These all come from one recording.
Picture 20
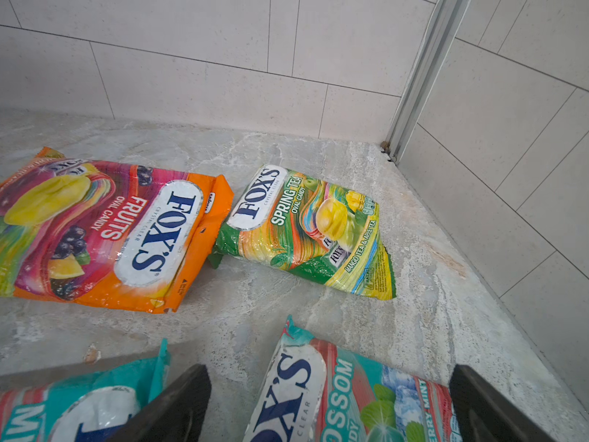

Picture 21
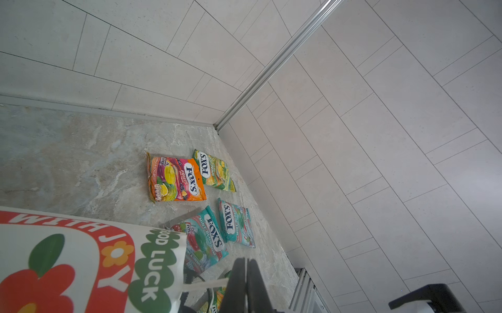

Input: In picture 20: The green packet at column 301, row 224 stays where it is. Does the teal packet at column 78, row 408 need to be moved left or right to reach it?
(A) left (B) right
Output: (B) right
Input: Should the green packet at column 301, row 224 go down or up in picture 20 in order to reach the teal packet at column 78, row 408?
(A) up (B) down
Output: (B) down
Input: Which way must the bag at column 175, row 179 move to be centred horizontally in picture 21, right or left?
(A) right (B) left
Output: (A) right
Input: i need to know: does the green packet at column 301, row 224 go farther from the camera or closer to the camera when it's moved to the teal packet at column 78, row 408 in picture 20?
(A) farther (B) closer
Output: (B) closer
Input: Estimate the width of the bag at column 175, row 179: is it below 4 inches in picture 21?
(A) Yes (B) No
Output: (B) No
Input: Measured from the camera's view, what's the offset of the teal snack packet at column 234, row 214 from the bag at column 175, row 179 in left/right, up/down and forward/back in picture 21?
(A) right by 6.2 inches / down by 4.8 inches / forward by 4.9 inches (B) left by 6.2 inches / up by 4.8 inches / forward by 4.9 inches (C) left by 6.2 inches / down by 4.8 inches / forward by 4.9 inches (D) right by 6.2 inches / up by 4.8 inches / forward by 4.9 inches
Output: (A) right by 6.2 inches / down by 4.8 inches / forward by 4.9 inches
